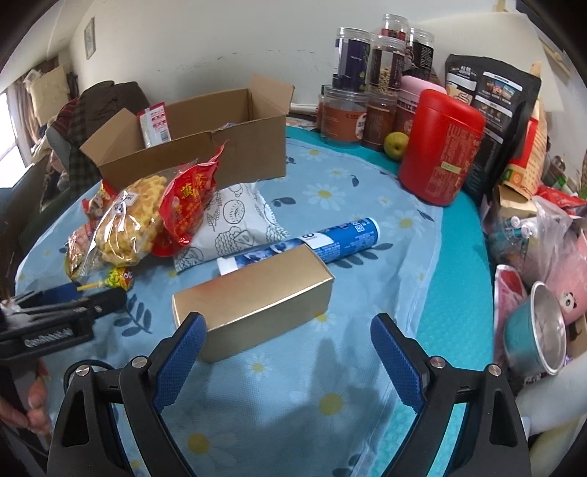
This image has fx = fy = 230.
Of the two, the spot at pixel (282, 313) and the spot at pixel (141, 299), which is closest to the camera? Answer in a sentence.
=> Of the spot at pixel (282, 313) and the spot at pixel (141, 299), the one in front from the camera's view is the spot at pixel (282, 313).
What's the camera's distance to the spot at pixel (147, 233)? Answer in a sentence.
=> The estimated depth of the spot at pixel (147, 233) from the camera is 15.4 cm.
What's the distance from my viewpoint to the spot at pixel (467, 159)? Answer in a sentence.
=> The camera is separated from the spot at pixel (467, 159) by 20.4 cm.
